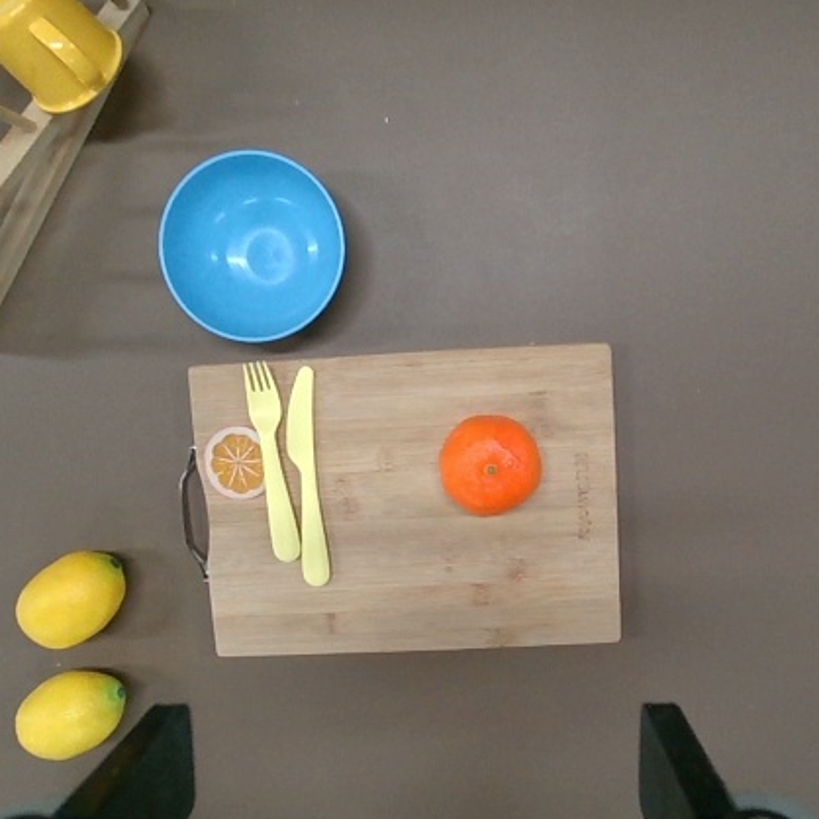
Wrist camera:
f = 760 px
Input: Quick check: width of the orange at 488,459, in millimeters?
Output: Roughly 71 mm.
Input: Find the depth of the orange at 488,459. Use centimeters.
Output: 53.3 cm, roughly.
